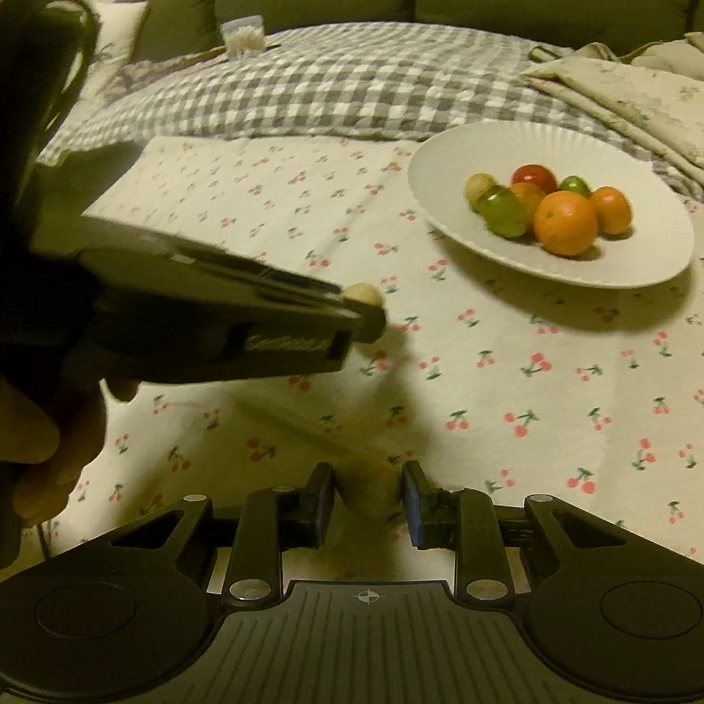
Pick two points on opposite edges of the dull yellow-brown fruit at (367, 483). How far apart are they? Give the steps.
Physical size ≈ 2.1 cm
Edges: (367, 456), (367, 519)
Size in the image = 519 - 456 = 63 px
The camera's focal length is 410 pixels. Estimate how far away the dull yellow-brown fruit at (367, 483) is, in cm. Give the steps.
Depth = focal length × physical size / size in the image = 410 × 2.1 / 63 = 13.7 cm
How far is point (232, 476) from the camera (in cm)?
18.7
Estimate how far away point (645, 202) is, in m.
0.23
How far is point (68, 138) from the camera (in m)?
0.57
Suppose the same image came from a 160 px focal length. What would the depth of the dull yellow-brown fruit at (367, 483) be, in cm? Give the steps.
Depth = focal length × physical size / size in the image = 160 × 2.1 / 63 = 5.3 cm
